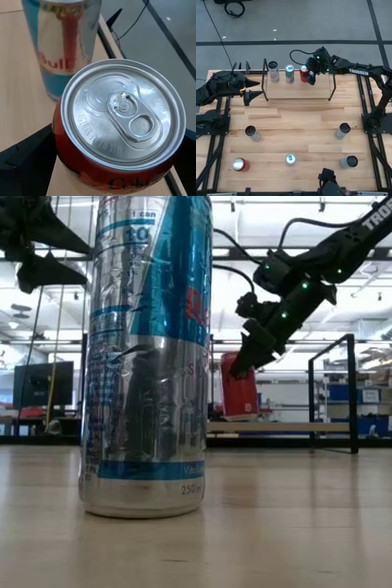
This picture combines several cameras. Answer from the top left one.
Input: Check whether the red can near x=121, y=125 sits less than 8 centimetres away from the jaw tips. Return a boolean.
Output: True
